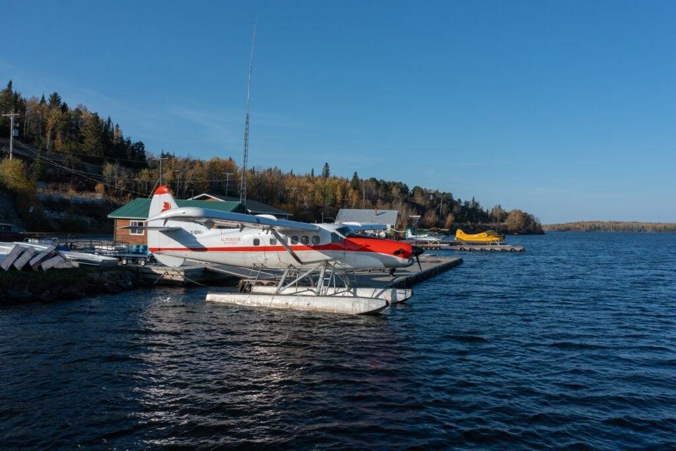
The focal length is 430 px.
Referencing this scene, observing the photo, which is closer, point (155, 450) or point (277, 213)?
point (155, 450)

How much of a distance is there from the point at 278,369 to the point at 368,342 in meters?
3.38

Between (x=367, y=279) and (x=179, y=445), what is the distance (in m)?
18.0

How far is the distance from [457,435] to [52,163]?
83.3 meters

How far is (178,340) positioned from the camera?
1277 centimetres

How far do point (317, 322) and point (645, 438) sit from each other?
9821mm

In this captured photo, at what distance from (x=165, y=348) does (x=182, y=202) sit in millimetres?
23982

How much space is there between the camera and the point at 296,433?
738cm

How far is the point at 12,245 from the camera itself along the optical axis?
72.5 feet

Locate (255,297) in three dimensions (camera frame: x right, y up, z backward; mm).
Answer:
(-3344, -2914, -17297)

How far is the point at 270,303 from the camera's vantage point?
17.0m

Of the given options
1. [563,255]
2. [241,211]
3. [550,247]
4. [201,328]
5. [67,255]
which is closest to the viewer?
[201,328]

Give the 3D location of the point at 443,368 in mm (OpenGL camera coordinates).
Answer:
(2711, -3679, -10945)

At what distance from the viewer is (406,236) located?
231 feet

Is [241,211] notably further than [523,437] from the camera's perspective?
Yes

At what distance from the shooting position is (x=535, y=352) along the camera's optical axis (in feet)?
41.4

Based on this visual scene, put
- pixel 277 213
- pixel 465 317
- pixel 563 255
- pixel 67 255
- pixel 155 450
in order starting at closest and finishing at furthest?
pixel 155 450
pixel 465 317
pixel 67 255
pixel 277 213
pixel 563 255

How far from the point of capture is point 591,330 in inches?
619

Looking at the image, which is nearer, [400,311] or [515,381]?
[515,381]

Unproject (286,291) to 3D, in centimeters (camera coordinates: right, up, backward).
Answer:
(-222, -284, -1822)

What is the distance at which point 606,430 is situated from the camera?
7914 mm

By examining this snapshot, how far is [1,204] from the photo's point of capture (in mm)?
44594

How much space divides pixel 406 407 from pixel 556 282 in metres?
25.1
